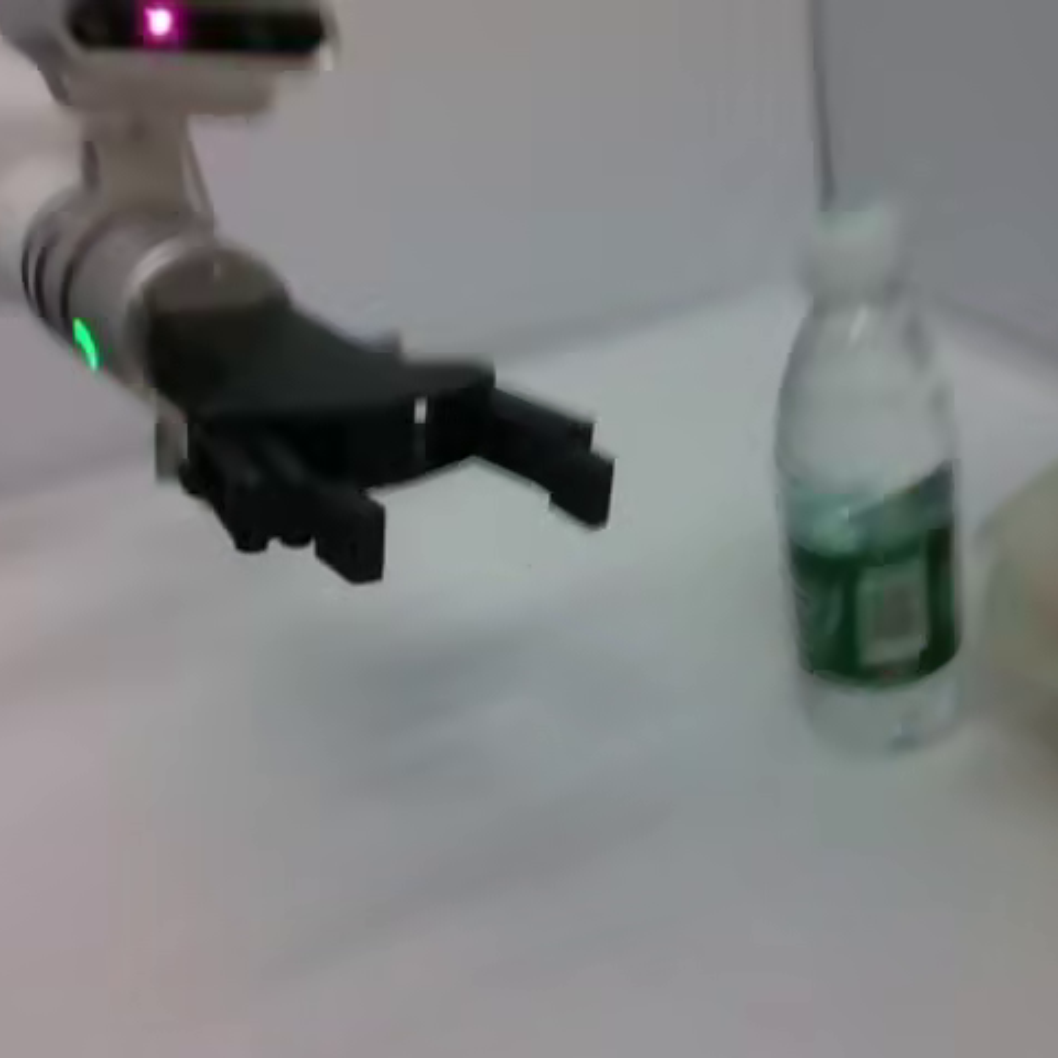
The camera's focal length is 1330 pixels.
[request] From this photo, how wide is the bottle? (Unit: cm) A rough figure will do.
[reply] The real-world width of the bottle is close to 6cm.
